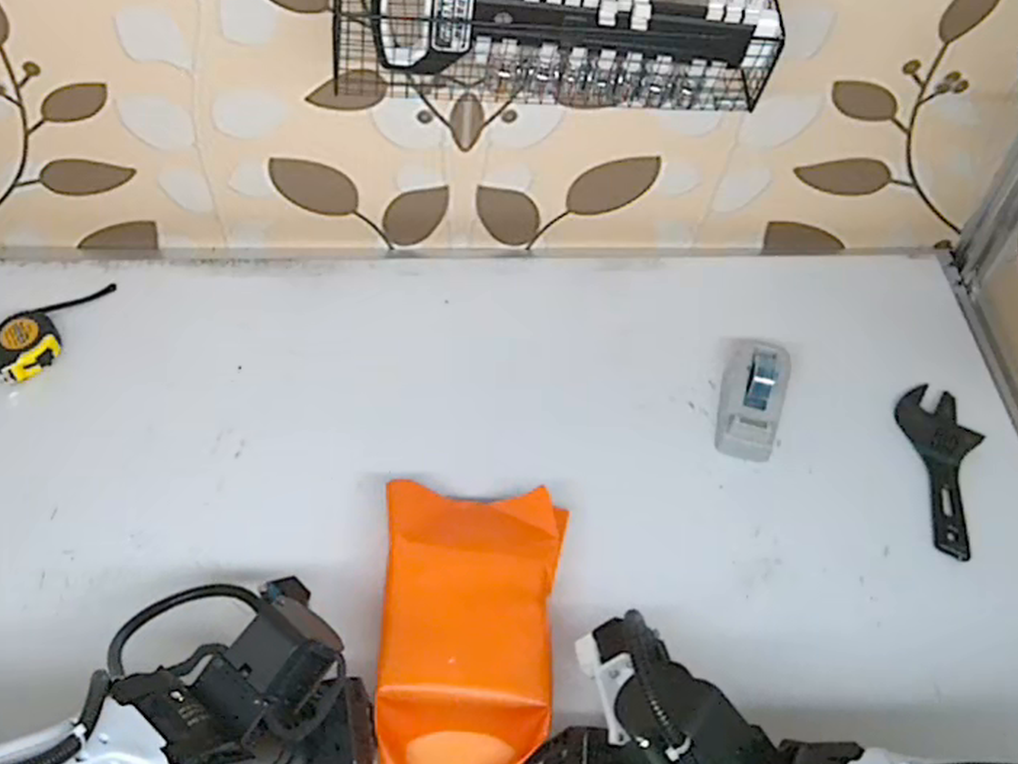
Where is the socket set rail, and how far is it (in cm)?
(433, 15), 86.2 cm
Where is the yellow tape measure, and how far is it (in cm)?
(21, 344), 110.2 cm
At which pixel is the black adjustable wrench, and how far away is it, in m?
(938, 432), 1.058 m
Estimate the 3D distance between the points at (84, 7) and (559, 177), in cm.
52.4
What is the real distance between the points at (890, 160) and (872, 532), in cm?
42.8
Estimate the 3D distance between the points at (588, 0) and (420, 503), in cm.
44.5
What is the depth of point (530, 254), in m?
1.264
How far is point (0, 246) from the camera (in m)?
1.265
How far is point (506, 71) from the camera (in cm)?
89.3
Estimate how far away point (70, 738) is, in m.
0.557
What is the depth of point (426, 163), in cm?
116.3
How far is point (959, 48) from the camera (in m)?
1.059
